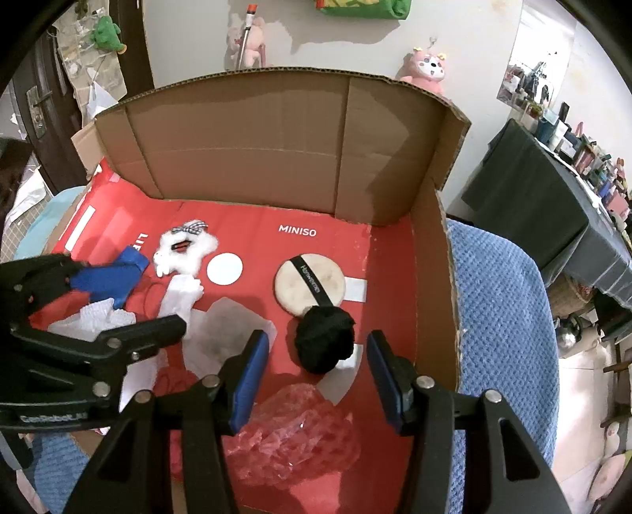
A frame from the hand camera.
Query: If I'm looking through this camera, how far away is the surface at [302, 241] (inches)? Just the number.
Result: 8.5
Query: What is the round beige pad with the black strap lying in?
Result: An open cardboard box
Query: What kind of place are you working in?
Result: You are in an indoor room with pale walls, a dark door and a cluttered table draped in dark cloth.
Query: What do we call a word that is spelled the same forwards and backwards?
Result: It is called a palindrome, such as 'level'.
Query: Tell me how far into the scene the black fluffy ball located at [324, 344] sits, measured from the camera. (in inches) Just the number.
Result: 5.6
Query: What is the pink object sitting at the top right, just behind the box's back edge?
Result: A pink animal-like toy
